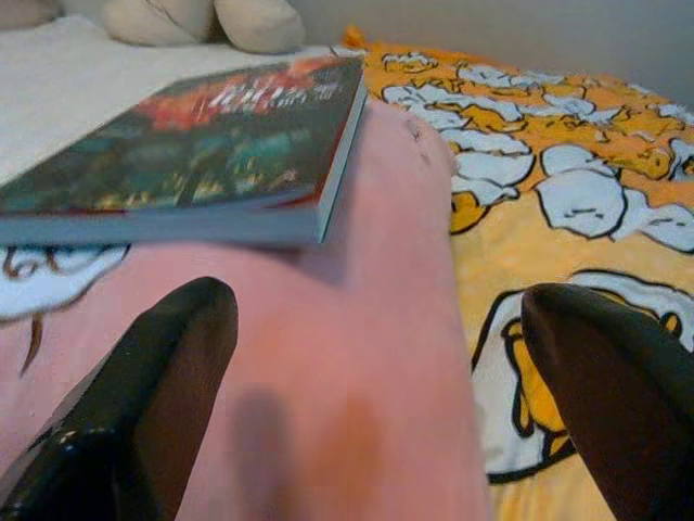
farther target (the surface at (355, 169), the pillow at (358, 359)) ... the surface at (355, 169)
sensor-to-surface at (574, 164) distance ... 56.7 cm
camera range to the surface at (449, 318) ... 19.7 cm
the surface at (647, 208) z-depth ... 47.2 cm
line length the surface at (301, 355) to the pillow at (358, 359) ... 2.0 cm
closest to lens, the surface at (370, 42) or the surface at (143, 220) ... the surface at (143, 220)
the surface at (355, 169)–the surface at (574, 164) distance ... 45.6 cm
